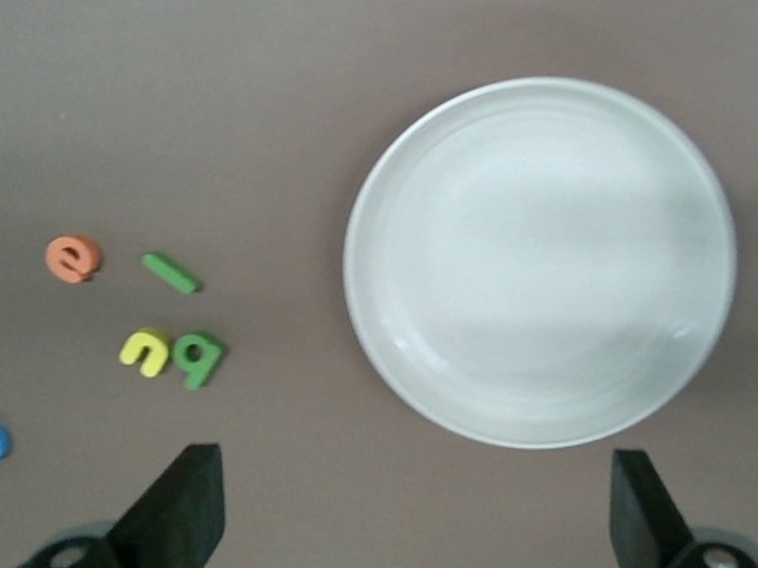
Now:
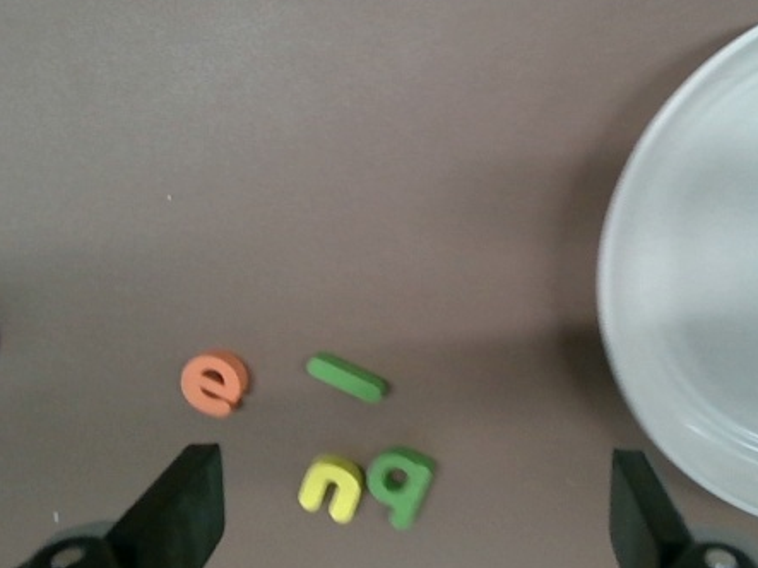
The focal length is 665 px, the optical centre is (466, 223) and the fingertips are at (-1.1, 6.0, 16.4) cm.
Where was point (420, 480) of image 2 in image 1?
[212, 357]
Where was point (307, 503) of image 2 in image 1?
[125, 359]
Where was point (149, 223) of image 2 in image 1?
[44, 131]
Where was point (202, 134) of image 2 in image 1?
[96, 76]
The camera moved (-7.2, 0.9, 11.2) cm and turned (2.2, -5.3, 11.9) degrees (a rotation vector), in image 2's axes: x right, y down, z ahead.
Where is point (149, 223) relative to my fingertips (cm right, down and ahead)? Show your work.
Match in image 1: (44, 131)
Lens distortion: small, but the point shifts too little to triangulate reliably
Estimated depth ≈ 26.8 cm
Right of the camera = (x - centre x) × depth / focal length = (149 - 466) × 26.8 / 665 = -12.8 cm
Down from the camera = (y - centre y) × depth / focal length = (223 - 223) × 26.8 / 665 = 0.0 cm
Offset = (right, down, depth) - fingertips = (-12.8, 0.0, 26.8) - (-1.1, 6.0, 16.4) = (-11.7, -6.0, 10.4) cm
Between the fingers? no
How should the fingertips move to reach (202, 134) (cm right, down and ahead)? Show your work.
Match in image 1: (96, 76)
Lens distortion: too large to triangulate
Estimated depth ≈ 26.0 cm
Right of the camera = (x - centre x) × depth / focal length = (202 - 466) × 26.0 / 665 = -10.3 cm
Down from the camera = (y - centre y) × depth / focal length = (134 - 223) × 26.0 / 665 = -3.5 cm
Offset = (right, down, depth) - fingertips = (-10.3, -3.5, 26.0) - (-1.1, 6.0, 16.4) = (-9.2, -9.5, 9.6) cm
Between the fingers? no
